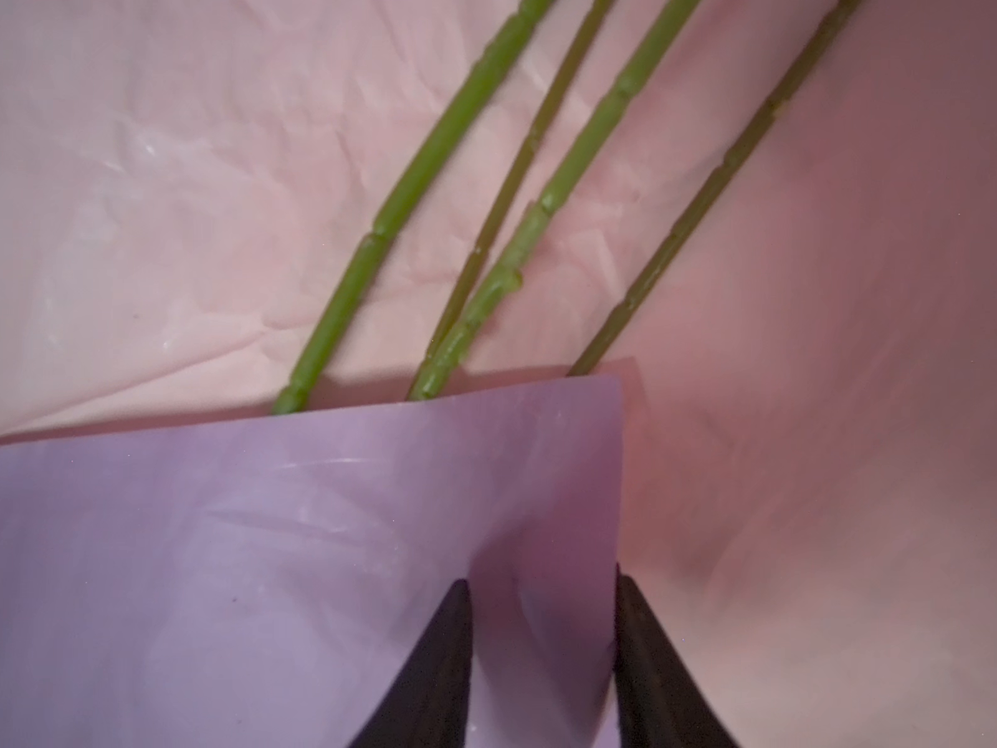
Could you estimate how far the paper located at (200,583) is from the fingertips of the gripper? 7.5 cm.
